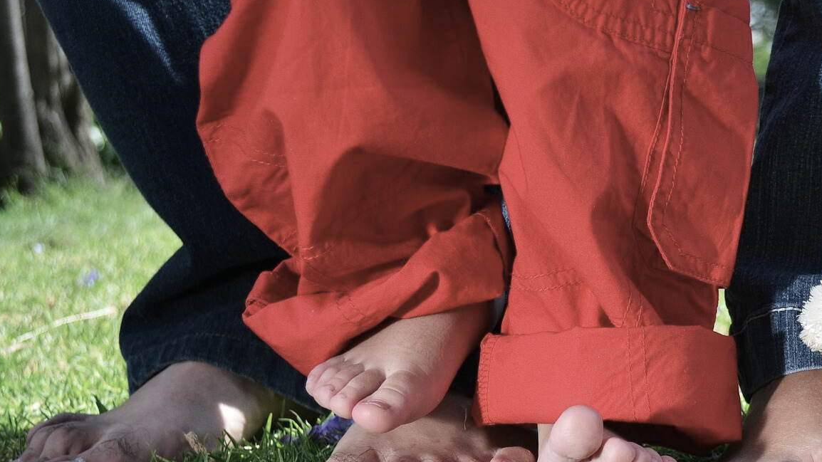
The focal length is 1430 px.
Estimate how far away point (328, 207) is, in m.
0.66
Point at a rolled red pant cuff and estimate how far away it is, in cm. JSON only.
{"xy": [618, 381], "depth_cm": 62.3}
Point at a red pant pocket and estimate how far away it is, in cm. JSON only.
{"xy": [701, 146], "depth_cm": 65.4}
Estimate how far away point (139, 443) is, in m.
0.72
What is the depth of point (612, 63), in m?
0.64
